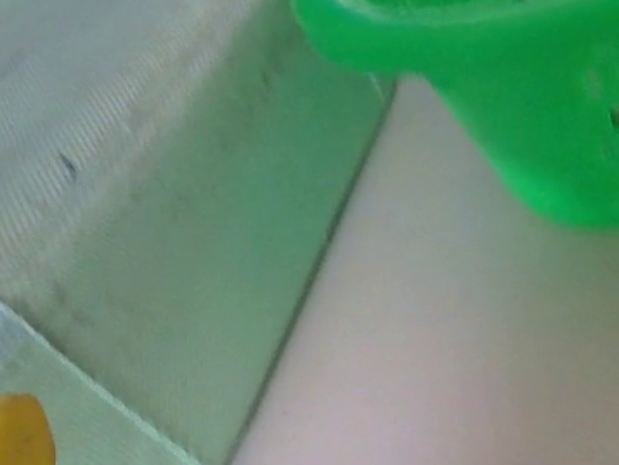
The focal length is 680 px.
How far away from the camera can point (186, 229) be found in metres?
0.183

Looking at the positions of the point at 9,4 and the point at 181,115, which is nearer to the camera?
the point at 181,115

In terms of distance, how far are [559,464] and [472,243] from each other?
76mm

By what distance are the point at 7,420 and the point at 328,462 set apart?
0.363 feet

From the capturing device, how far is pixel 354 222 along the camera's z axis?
24.4 centimetres

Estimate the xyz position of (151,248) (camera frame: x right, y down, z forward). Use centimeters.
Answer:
(-3.9, 0.4, 17.4)

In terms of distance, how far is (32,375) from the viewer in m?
0.151

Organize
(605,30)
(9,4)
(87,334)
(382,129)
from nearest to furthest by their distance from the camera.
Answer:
(605,30), (87,334), (382,129), (9,4)

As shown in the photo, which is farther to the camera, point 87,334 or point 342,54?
point 87,334

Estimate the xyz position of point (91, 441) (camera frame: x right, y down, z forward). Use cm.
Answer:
(-4.9, 4.7, 16.2)

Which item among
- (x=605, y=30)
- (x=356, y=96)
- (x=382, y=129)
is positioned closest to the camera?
(x=605, y=30)

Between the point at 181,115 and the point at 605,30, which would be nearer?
the point at 605,30

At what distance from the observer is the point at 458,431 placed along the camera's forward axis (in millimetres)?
175

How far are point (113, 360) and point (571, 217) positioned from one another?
4.94 inches

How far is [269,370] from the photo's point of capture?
8.26 inches

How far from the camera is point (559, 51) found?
112 mm

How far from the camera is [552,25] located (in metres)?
0.110

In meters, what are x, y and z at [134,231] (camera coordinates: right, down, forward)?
(-0.042, -0.001, 0.170)

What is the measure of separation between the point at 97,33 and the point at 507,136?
0.477 feet

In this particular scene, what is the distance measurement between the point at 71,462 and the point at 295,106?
12.1cm

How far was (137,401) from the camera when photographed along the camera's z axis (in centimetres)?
17.0

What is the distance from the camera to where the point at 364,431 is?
0.618 ft
